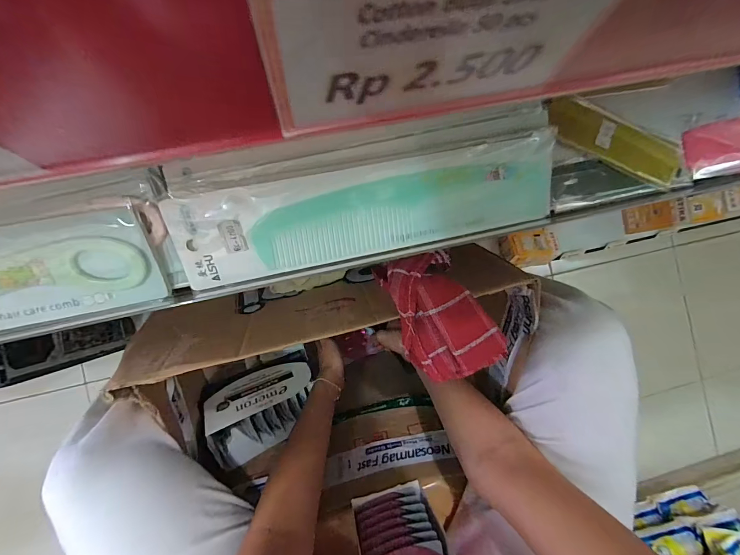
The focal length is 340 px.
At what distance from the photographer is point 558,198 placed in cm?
26.4

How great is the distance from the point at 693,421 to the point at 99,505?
1626 millimetres

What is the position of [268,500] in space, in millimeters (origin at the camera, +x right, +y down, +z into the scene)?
(-99, 217, 335)

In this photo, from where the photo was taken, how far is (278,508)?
0.326 meters

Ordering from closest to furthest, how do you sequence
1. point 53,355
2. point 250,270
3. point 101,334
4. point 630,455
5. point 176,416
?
1. point 250,270
2. point 630,455
3. point 176,416
4. point 53,355
5. point 101,334

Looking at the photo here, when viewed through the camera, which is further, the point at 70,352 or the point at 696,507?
the point at 696,507

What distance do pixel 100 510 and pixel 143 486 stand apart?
3.2 cm

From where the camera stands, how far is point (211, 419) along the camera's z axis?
50.8cm

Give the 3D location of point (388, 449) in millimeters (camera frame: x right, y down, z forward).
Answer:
(26, 241, 482)

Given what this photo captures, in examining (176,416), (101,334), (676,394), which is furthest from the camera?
(676,394)

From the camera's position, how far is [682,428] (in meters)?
1.215

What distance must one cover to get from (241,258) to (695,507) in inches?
49.20

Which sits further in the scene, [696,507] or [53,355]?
[696,507]

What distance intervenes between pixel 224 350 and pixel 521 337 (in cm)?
31.9

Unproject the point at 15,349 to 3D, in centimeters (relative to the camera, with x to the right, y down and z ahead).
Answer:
(-45.0, 9.1, 43.6)

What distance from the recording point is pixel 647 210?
81.1cm

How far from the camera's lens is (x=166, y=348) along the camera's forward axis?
13.75 inches

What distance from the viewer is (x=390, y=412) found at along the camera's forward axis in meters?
0.549

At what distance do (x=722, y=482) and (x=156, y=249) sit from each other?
1532mm

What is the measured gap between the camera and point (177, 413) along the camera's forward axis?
0.391 meters

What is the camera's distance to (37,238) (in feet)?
0.619

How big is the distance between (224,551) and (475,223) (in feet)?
1.255

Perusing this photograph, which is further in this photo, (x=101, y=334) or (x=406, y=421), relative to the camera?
(x=101, y=334)
